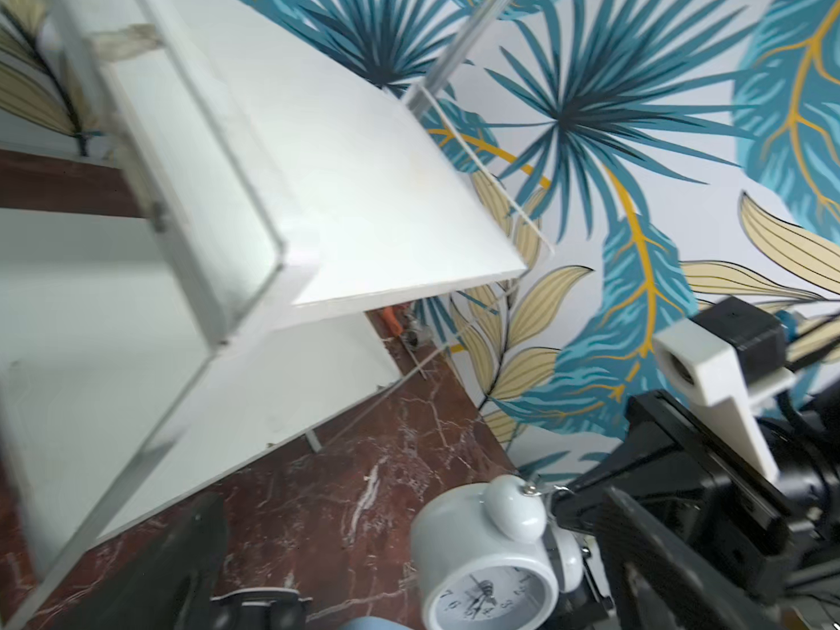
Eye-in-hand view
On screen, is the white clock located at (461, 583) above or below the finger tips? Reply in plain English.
The white clock located at (461, 583) appears below the finger tips in the picture.
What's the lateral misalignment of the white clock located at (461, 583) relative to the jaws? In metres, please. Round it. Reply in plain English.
The TCP must translate sideways to align with the white clock located at (461, 583), by 0.03 metres right.
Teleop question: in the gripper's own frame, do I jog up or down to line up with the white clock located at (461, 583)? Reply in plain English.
In the tool frame, the vertical direction toward the white clock located at (461, 583) is down.
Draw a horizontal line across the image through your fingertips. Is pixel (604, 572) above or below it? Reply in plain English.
In the image, pixel (604, 572) is below the fingertips.
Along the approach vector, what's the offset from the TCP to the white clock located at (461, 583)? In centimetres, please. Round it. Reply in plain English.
The fingertips would draw level with the white clock located at (461, 583) after a forward move of 7 centimetres.
